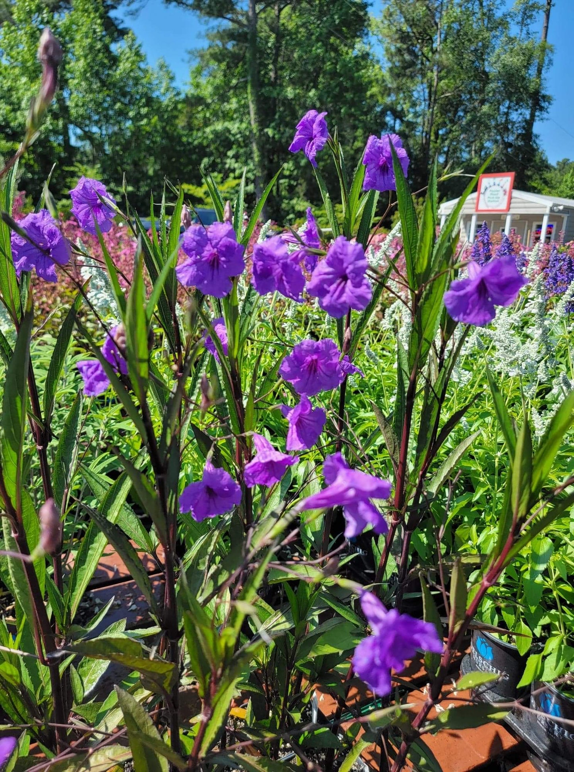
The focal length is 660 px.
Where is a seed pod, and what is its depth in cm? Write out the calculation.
Location: (50, 527)
Edge pixels: (49, 499), (51, 554)
Size in pixels = √((51 - 49)² + (554 - 499)²) = 55 px
True size ≈ 3.2 cm
Distance from the camera = focal length × true size / size in pixels = 660 × 3.2 / 55 = 38.4 cm
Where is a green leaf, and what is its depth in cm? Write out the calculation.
Location: (136, 332)
Edge pixels: (138, 245), (141, 403)
Size in pixels = √((141 - 138)² + (403 - 245)²) = 158 px
True size ≈ 8.8 cm
Distance from the camera = focal length × true size / size in pixels = 660 × 8.8 / 158 = 36.8 cm
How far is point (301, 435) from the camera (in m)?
0.537
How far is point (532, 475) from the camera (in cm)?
43.4
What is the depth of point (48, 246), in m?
0.530
